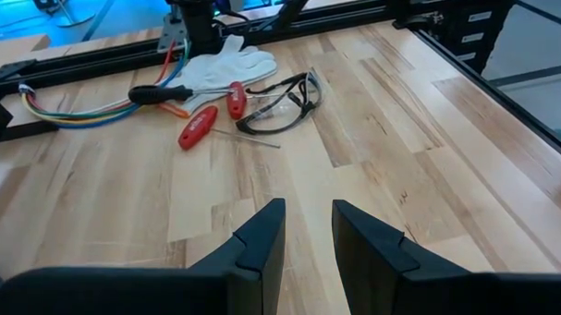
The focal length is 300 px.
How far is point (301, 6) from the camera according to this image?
526mm

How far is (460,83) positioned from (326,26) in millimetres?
261

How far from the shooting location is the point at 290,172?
327 millimetres

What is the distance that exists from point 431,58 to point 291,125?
25.4 centimetres

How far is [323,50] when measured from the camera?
509 millimetres

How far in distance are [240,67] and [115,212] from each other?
0.906 ft

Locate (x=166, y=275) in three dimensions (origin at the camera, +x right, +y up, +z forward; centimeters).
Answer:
(-1.3, -1.4, 3.5)

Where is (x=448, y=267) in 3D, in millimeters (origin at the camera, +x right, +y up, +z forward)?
(34, -22, 60)

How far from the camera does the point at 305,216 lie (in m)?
0.28

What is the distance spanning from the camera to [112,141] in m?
0.40

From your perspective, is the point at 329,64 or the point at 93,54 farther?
the point at 93,54

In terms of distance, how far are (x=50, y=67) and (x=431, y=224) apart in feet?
2.16

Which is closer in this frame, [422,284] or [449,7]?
[422,284]

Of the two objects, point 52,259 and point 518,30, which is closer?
point 52,259

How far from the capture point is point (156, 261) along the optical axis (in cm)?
27.0

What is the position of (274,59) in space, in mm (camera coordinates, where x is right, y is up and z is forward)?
(-10, 165, 507)

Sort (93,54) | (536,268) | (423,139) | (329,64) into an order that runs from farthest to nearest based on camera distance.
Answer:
(93,54) → (329,64) → (423,139) → (536,268)

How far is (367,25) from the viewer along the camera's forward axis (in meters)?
0.56

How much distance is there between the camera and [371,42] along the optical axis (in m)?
0.51

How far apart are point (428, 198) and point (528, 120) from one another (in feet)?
0.57

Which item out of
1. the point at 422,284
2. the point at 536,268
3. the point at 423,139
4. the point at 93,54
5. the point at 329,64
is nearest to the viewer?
the point at 422,284

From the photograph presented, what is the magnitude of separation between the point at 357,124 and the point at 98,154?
33.2cm

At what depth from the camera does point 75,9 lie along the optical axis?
3261mm
